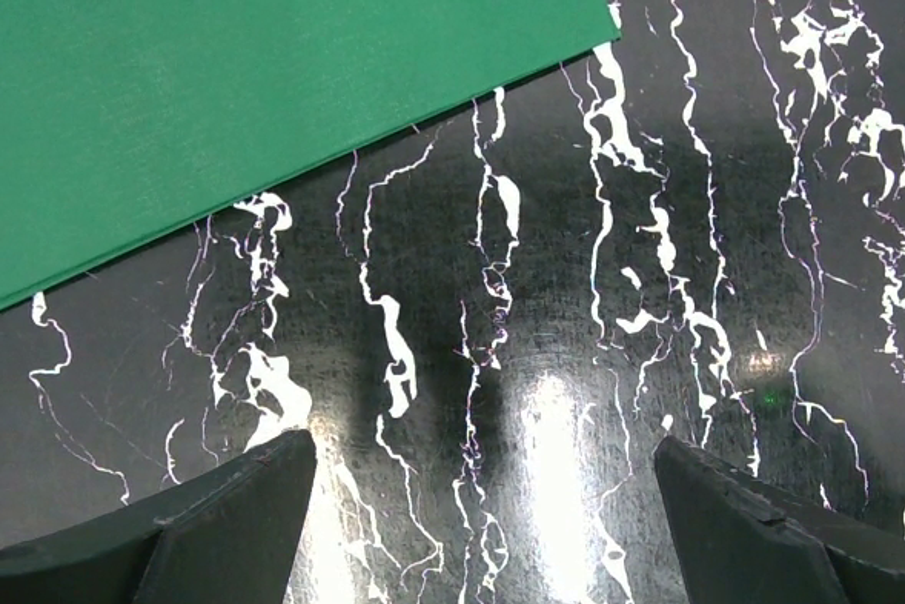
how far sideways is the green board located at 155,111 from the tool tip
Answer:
13.6 centimetres left
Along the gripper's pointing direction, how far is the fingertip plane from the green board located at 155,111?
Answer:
15.3 centimetres
